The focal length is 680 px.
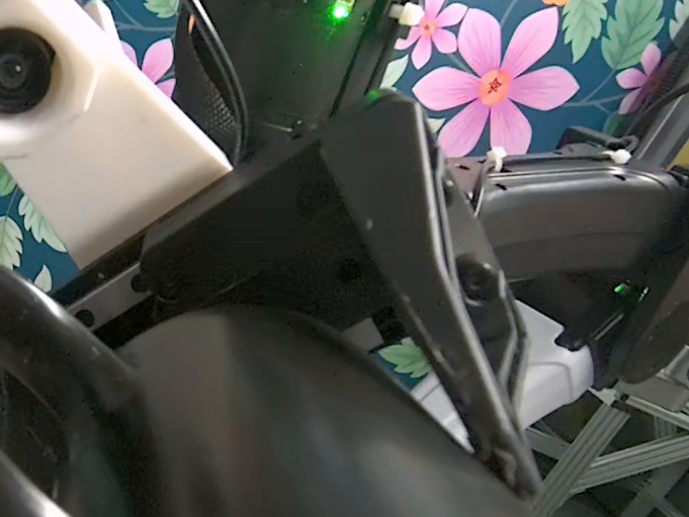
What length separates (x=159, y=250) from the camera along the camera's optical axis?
0.567 feet

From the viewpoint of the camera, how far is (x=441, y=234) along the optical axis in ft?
0.493

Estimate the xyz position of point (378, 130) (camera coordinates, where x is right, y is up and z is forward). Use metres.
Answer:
(0.005, 0.026, 0.165)

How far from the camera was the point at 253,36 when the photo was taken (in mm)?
232

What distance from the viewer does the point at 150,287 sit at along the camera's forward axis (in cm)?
17.6

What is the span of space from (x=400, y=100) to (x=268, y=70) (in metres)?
0.080

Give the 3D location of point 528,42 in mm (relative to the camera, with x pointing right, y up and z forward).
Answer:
(149, 181, 758)

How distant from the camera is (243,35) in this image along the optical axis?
232mm

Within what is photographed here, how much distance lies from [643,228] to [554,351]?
0.081m

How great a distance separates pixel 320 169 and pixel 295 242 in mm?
18

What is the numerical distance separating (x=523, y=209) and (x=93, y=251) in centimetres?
21.9

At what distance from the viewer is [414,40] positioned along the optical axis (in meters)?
0.724

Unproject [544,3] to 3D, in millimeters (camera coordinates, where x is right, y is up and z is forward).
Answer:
(159, 211, 752)

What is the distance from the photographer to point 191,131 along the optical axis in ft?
0.584

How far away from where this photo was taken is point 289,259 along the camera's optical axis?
0.181m

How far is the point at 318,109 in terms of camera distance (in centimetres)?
25.1
